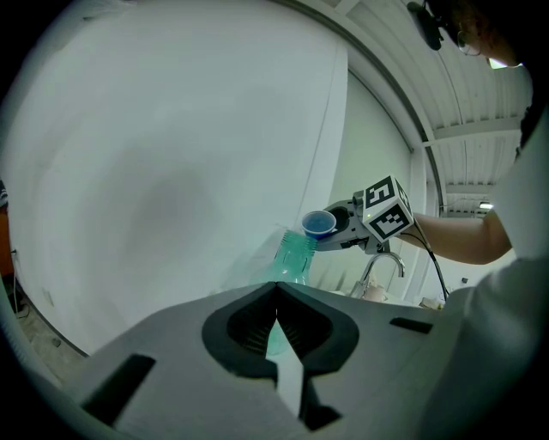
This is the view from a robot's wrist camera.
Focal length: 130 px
Operator: What depth does the camera see the jar located at (292, 254) at?
[1] 20.9 centimeters [2] 13.4 centimeters
Robot: [1] 20.9 centimeters
Operator: What is the direct line distance between the jar located at (292, 254) and the spot at (347, 178)?
[1] 14.4 centimeters [2] 129.4 centimeters [3] 62.2 centimeters [4] 29.9 centimeters
Robot: [3] 62.2 centimeters
Operator: Along the viewing direction, how far away is the spot at (346, 188)?
[1] 23.1 centimeters [2] 62.7 centimeters [3] 38.0 centimeters [4] 103.4 centimeters
Robot: [2] 62.7 centimeters
Operator: need distance the spot at (316, 263) to the spot at (261, 211)
[1] 41.8 centimeters [2] 22.8 centimeters
Robot: [1] 41.8 centimeters
Operator: the depth at the spot at (347, 178)?
[1] 62.8 centimeters [2] 340.8 centimeters [3] 193.9 centimeters [4] 110.4 centimeters
Robot: [1] 62.8 centimeters
Operator: Give the depth of the spot at (316, 263) relative to the camera.
[1] 57.6 centimeters [2] 28.6 centimeters
Robot: [1] 57.6 centimeters
Operator: How far off is the spot at (261, 211) from whoever took this picture?
[1] 31.2 centimeters [2] 118.4 centimeters [3] 75.9 centimeters [4] 48.7 centimeters
Robot: [1] 31.2 centimeters
